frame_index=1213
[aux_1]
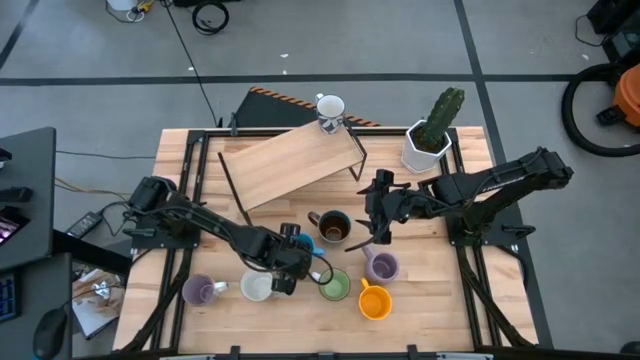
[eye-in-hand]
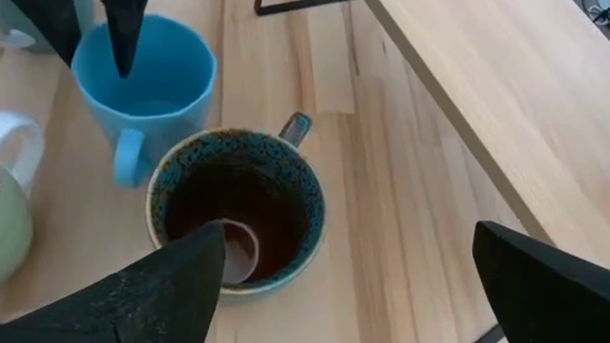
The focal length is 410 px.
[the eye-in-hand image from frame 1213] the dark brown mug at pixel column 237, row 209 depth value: 314 mm
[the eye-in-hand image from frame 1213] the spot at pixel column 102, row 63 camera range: 283 mm
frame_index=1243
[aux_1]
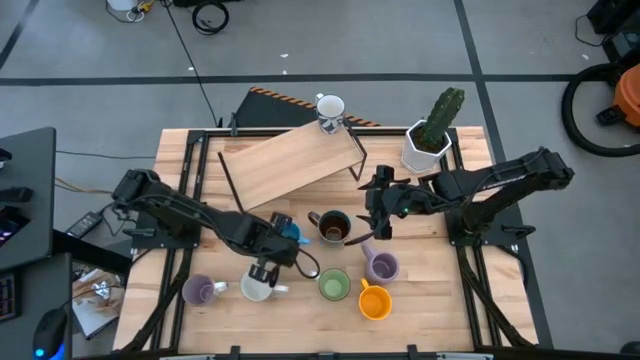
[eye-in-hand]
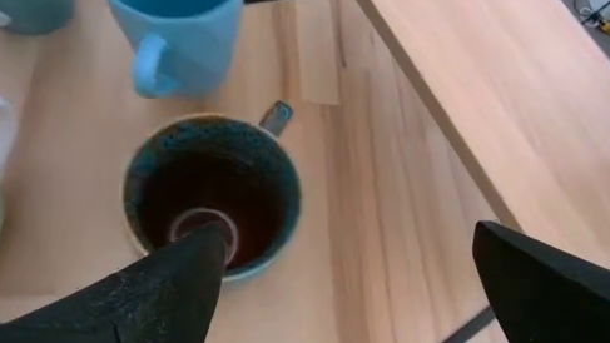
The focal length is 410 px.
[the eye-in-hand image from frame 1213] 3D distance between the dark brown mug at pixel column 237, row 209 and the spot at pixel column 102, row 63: 141 mm
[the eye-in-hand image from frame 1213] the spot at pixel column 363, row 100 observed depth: 428 mm
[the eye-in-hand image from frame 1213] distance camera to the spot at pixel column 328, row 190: 371 mm
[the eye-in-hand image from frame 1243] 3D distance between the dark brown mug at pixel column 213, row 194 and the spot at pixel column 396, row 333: 187 mm
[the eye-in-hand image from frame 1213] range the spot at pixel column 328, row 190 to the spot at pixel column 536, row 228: 179 mm
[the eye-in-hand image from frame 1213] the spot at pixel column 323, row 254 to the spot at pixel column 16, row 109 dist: 275 mm
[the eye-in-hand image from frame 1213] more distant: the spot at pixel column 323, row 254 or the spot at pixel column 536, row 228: the spot at pixel column 323, row 254
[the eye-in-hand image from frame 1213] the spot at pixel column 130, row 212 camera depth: 317 mm
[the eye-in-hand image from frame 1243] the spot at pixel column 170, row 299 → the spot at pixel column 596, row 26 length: 2838 mm
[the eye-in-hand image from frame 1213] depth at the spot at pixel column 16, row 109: 329 mm
